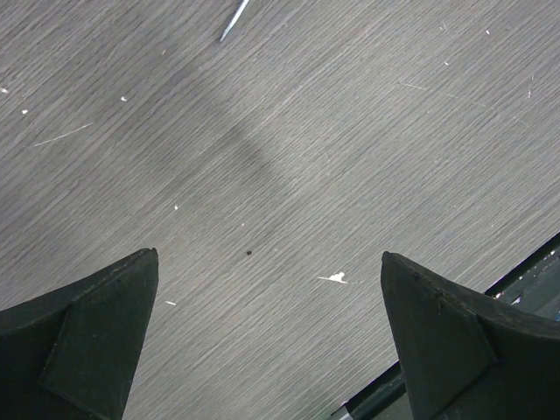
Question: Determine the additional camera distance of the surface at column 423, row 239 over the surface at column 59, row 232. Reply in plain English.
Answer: 5.2 centimetres, approximately.

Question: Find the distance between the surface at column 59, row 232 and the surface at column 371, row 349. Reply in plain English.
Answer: The distance is about 24.8 centimetres.

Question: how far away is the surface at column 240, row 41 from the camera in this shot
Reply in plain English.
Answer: Roughly 22.7 centimetres from the viewpoint.

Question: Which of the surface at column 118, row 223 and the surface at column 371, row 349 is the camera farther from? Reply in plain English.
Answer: The surface at column 371, row 349 is further away.

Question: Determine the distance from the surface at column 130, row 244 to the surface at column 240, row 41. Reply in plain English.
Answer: Somewhere around 14.7 centimetres.

